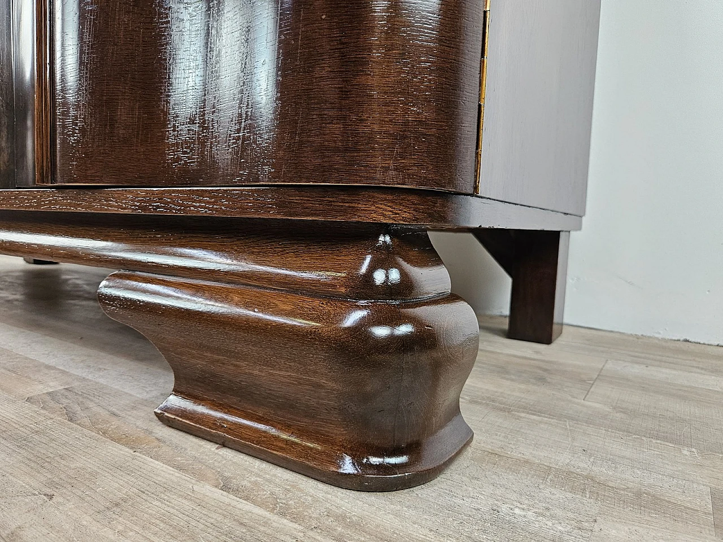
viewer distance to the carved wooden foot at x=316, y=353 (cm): 47.5
